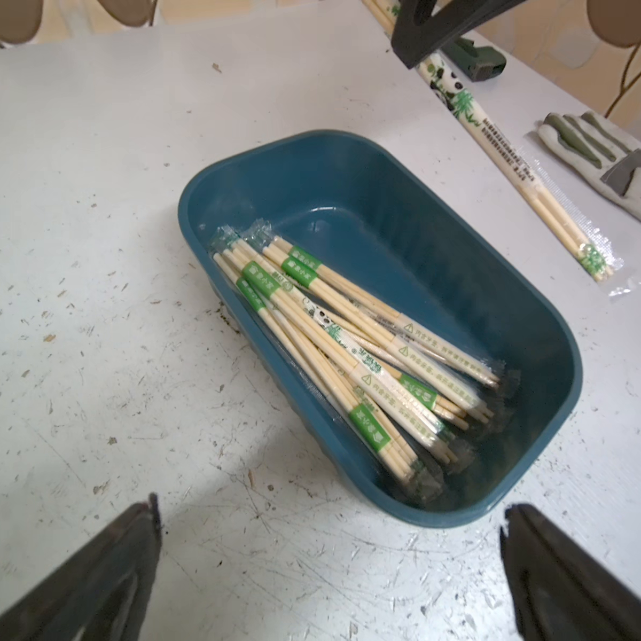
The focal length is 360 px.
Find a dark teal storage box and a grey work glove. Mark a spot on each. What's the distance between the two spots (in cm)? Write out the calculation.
Dark teal storage box: pixel (343, 201), depth ≈ 33.4 cm
Grey work glove: pixel (631, 177), depth ≈ 42.8 cm
Gap in the image plane ≈ 35.1 cm
Depth gap = 42.8 − 33.4 = 9.4 cm
Straight-line distance = √(gap in the image plane² + depth gap²) = √(35.1² + 9.4²) = 36.3 cm
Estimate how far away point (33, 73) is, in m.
0.362
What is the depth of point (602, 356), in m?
0.295
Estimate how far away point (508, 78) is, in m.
0.540
